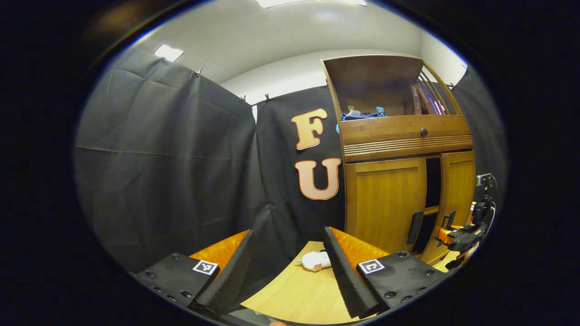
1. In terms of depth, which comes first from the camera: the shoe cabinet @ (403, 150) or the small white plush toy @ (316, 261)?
The shoe cabinet.
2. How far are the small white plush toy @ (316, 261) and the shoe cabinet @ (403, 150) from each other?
0.66 metres.
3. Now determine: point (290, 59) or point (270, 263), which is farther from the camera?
Point (290, 59).
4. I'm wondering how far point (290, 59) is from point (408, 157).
2.25 metres.
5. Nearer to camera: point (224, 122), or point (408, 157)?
Point (408, 157).
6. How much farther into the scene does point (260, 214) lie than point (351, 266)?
0.91 metres.
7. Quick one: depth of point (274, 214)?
1.05 metres.
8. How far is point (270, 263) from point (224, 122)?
1.24 metres.
